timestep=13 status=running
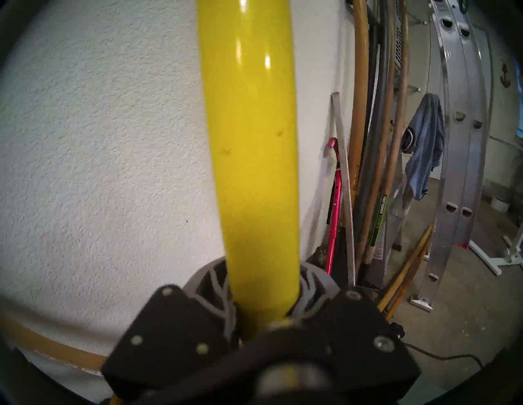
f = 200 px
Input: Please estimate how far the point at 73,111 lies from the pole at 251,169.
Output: Close to 20.4 cm.
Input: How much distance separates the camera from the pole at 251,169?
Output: Depth: 6.6 cm.
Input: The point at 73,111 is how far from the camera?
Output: 14.9 cm.
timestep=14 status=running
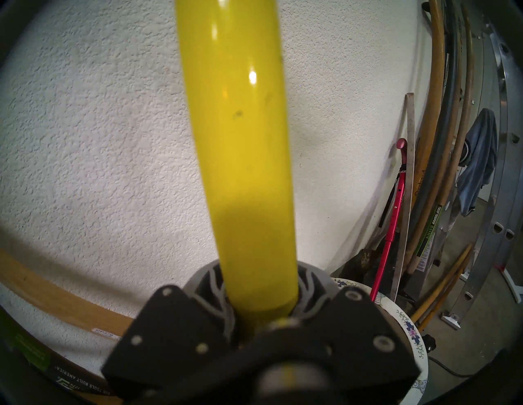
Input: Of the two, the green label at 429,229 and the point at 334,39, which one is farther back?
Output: The green label at 429,229, by depth.
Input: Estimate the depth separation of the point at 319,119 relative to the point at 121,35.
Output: by 17.0 cm
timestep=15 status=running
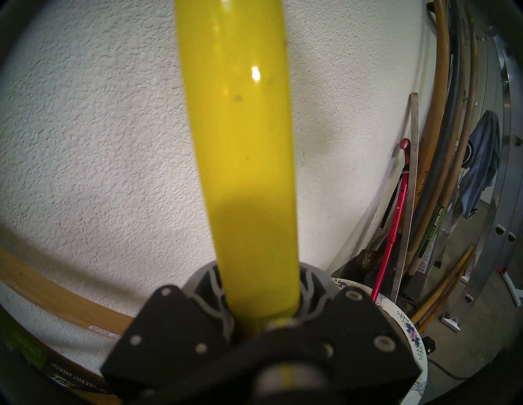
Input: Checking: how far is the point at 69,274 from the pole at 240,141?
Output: Somewhere around 22.9 cm.
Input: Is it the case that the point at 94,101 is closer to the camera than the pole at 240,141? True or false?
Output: false
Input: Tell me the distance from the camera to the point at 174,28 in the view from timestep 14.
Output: The depth is 13.5 cm.
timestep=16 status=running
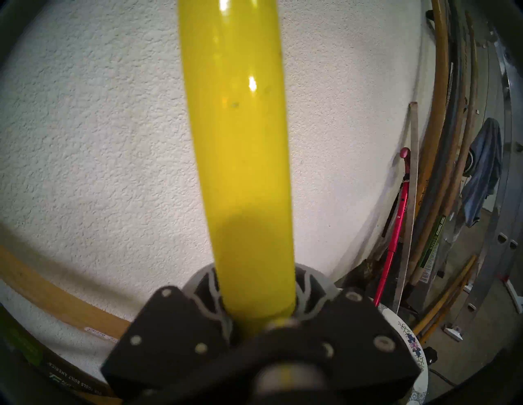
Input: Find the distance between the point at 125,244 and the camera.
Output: Its depth is about 19.2 cm.
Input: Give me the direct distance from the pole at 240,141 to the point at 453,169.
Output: The distance is about 86.0 cm.
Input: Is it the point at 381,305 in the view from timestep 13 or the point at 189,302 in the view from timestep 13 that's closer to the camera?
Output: It looks like the point at 189,302 in the view from timestep 13 is nearer.
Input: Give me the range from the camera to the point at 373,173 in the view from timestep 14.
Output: Somewhere near 50.4 cm.
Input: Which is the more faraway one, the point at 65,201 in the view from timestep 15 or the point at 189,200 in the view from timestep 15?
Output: The point at 189,200 in the view from timestep 15 is the more distant one.
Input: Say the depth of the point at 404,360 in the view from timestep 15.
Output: Roughly 4.5 cm from the viewpoint.
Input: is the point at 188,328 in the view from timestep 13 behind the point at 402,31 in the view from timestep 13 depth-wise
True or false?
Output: false
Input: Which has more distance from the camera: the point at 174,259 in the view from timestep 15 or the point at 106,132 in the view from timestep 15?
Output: I'd go with the point at 174,259 in the view from timestep 15.
